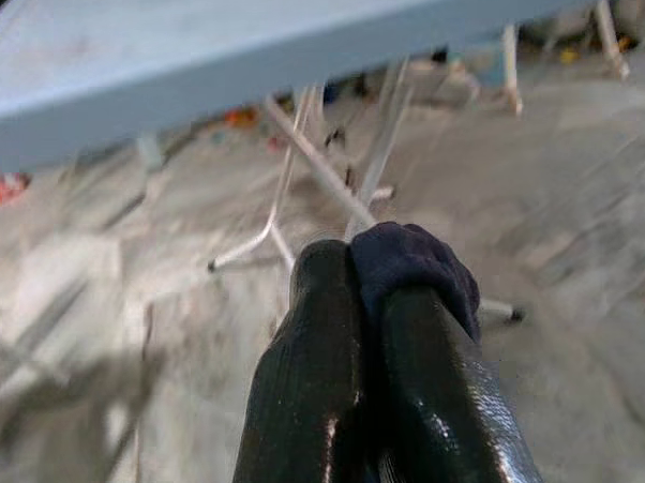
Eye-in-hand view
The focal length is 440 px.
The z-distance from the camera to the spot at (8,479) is 86.1 centimetres.
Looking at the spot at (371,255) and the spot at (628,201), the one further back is the spot at (628,201).
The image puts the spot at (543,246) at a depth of 107.6 centimetres.
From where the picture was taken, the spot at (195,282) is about 120.8 centimetres away.
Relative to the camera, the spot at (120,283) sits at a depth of 124.8 centimetres.
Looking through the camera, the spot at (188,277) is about 122.6 centimetres away.
